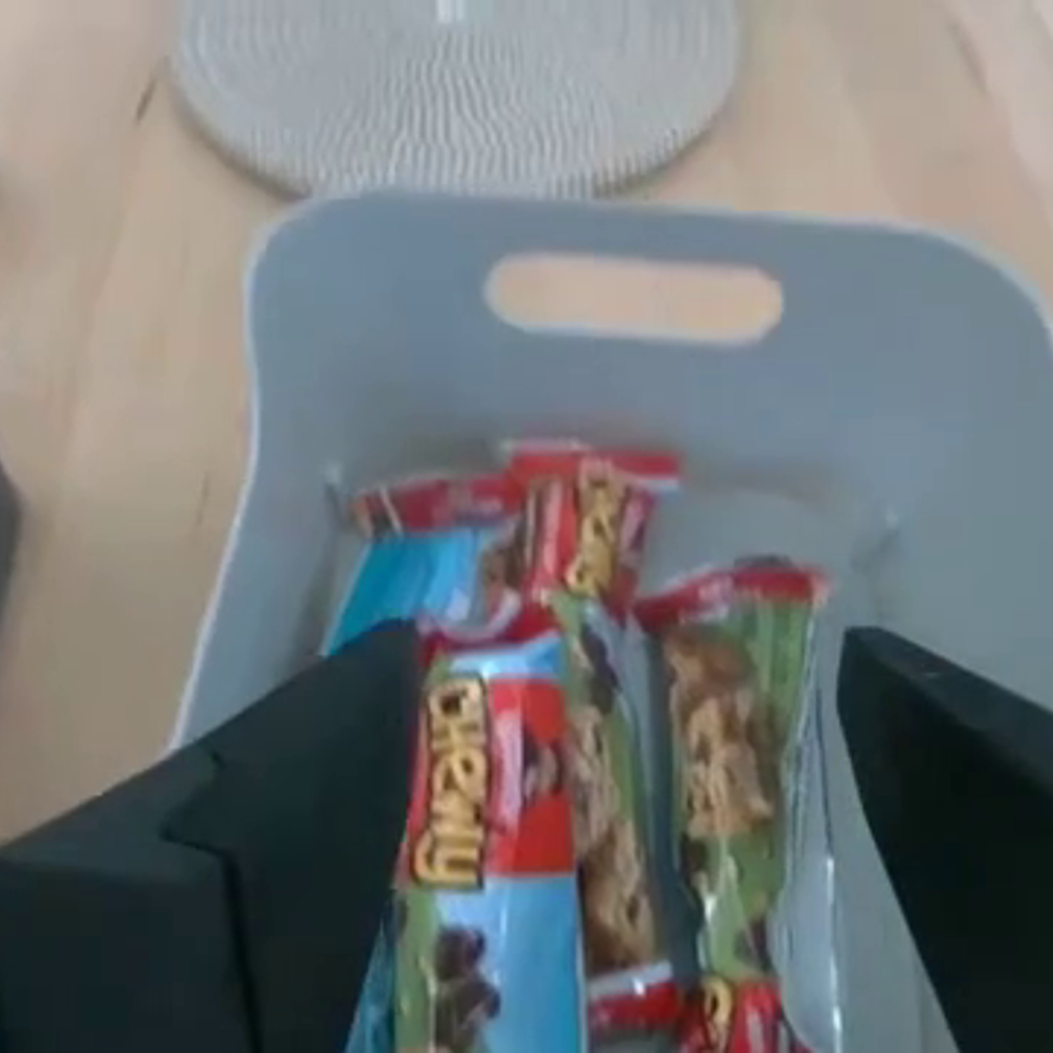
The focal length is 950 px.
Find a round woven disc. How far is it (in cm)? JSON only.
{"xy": [504, 97], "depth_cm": 30.6}
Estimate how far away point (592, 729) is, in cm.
17.1
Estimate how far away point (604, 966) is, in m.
0.156
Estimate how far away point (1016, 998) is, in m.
0.074
